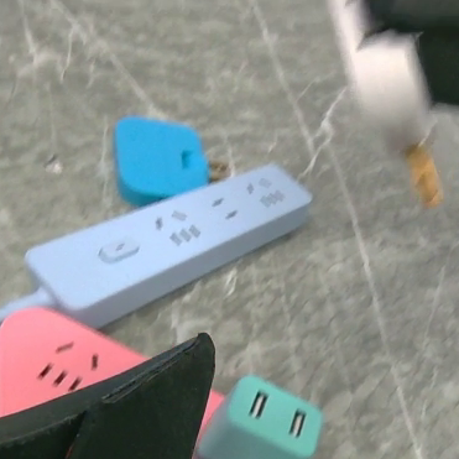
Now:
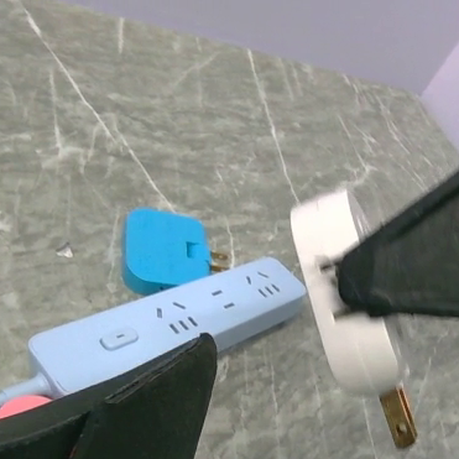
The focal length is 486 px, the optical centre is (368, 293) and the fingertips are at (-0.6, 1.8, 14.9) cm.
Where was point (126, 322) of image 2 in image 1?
[126, 233]
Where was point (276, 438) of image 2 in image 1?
[290, 348]
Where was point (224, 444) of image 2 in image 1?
[238, 356]
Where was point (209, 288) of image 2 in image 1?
[209, 198]
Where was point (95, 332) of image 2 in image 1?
[94, 244]
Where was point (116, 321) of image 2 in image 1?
[115, 232]
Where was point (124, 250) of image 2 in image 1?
[116, 163]
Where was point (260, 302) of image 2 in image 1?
[264, 211]
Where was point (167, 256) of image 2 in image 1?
[162, 167]
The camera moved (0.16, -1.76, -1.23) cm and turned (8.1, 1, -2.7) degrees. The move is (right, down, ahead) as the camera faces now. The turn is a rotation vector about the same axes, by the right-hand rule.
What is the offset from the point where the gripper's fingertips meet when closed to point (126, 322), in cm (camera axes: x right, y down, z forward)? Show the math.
Same point in image 1: (126, 233)
Lens distortion: small
Corrected for the turn = (126, 233) rotated by (-8.1, -1, 2.7) degrees = (119, 290)
Shift in y = 290 - 322 = -32 px
Pixels from centre = 290 - 293 = -3 px
Depth = (focal length × move down - pixels from centre × move ahead) / shift = (486 × (-1.76) - (-3) × (-1.23)) / (-32) = (-855.36 - 3.69) / (-32) = -859.05 / (-32) = 26.8 cm
Right of the camera = (x - centre x) × depth / focal length = (126 - 368) × 26.8 / 486 = -13.3 cm
Down from the camera = (y - centre y) × depth / focal length = (322 - 293) × 26.8 / 486 = 1.6 cm
Offset = (right, down, depth) - fingertips = (-13.3, 1.6, 26.8) - (-0.6, 1.8, 14.9) = (-12.7, -0.2, 11.9) cm
Would the fingertips close on that exact spot? no
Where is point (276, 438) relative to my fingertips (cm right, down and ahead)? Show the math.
Same point in image 1: (290, 348)
Lens distortion: small
Corrected for the turn = (290, 348) rotated by (-8.1, -1, 2.7) degrees = (275, 415)
Shift in y = 415 - 438 = -23 px
Pixels from centre = 415 - 293 = 122 px
Depth = (focal length × move down - pixels from centre × move ahead) / shift = (486 × (-1.76) - 122 × (-1.23)) / (-23) = (-855.36 - (-150.06)) / (-23) = -705.3 / (-23) = 30.7 cm
Right of the camera = (x - centre x) × depth / focal length = (276 - 368) × 30.7 / 486 = -5.8 cm
Down from the camera = (y - centre y) × depth / focal length = (438 - 293) × 30.7 / 486 = 9.2 cm
Offset = (right, down, depth) - fingertips = (-5.8, 9.2, 30.7) - (-0.6, 1.8, 14.9) = (-5.2, 7.4, 15.8) cm
Would the fingertips close on that exact spot? no
